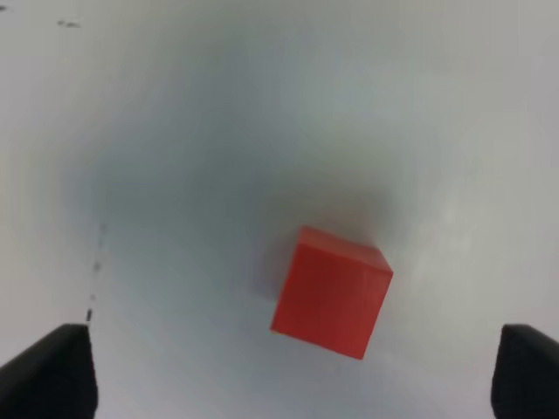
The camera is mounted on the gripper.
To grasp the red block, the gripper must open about 4.0cm.
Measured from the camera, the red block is 21.8cm away.
